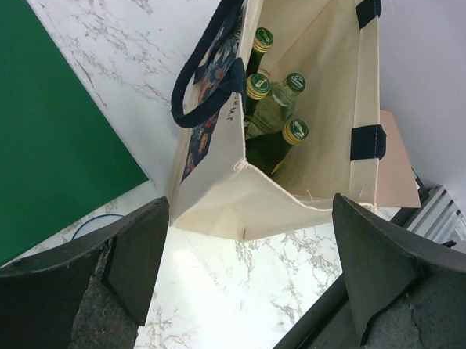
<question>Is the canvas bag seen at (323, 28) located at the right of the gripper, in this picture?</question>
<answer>Yes.</answer>
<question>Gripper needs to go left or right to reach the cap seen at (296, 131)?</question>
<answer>Should be right.</answer>
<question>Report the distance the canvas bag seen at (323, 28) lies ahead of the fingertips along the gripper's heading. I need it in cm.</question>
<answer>About 35.5 cm along the axis.</answer>
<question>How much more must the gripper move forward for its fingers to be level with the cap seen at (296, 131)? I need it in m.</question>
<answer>That'd be 0.169 m.</answer>
